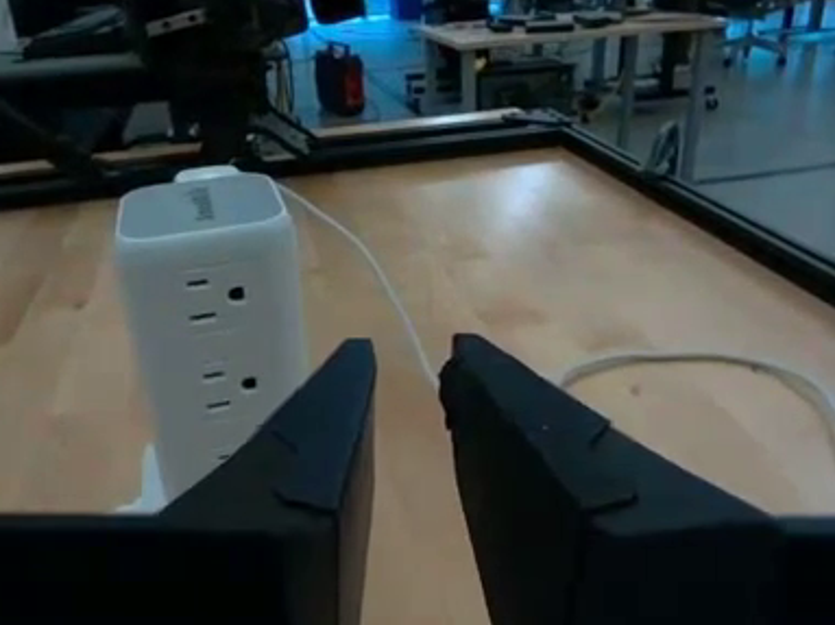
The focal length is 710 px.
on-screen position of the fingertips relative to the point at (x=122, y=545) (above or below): above
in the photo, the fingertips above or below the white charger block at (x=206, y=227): below
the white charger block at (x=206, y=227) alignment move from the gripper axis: 2.2 inches to the left, then 0.9 inches down
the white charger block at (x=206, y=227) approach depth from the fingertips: 5.0 inches
